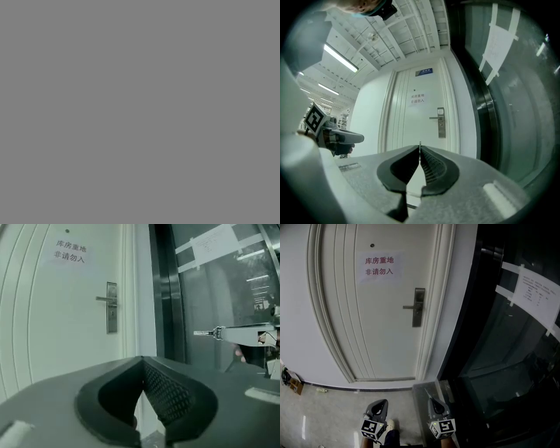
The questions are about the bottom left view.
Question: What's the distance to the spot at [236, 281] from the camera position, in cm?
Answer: 51.8 centimetres.

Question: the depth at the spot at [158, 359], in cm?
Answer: Depth: 11.1 centimetres.

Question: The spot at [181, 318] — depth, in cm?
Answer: It's 87.1 centimetres away.

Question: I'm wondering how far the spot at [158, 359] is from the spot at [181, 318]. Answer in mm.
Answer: I get 833 millimetres.

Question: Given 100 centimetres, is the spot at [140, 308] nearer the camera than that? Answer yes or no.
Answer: Yes

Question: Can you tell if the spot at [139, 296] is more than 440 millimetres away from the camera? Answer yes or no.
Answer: Yes

